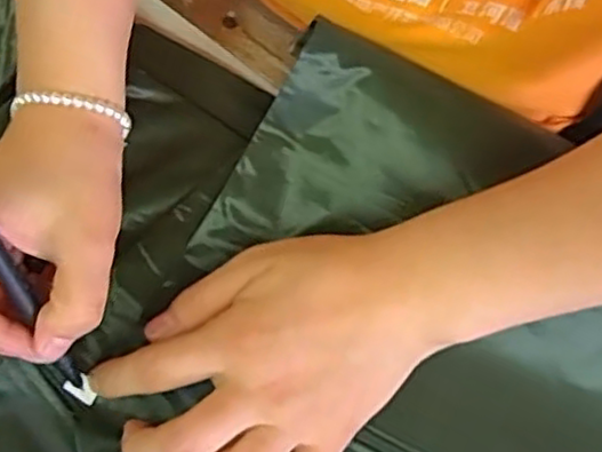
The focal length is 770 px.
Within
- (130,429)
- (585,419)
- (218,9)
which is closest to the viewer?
(130,429)

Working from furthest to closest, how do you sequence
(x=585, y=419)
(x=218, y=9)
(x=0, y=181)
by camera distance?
(x=218, y=9) > (x=585, y=419) > (x=0, y=181)

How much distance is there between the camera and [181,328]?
31.6 centimetres

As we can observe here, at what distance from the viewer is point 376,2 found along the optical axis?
1.136 feet

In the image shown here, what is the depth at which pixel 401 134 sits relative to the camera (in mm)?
342

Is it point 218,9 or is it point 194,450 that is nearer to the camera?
point 194,450

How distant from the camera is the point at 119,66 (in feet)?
1.04

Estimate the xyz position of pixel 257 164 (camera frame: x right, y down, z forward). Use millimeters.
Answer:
(-21, -28, 344)

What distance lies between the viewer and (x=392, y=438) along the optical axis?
1.125ft

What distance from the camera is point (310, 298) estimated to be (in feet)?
1.01

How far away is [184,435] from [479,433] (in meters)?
0.13

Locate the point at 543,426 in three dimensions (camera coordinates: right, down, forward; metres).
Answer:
(0.102, 0.086, 0.357)

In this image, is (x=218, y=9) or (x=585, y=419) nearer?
(x=585, y=419)

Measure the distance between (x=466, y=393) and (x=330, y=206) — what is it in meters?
0.10

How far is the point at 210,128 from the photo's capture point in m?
0.37

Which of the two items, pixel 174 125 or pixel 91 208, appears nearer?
pixel 91 208

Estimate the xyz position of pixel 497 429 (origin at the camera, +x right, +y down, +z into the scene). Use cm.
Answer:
(8.2, 8.8, 35.2)

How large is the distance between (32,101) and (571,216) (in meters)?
0.21

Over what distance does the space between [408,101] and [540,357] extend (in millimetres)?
128

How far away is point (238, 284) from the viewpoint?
0.32m

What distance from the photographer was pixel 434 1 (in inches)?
13.34
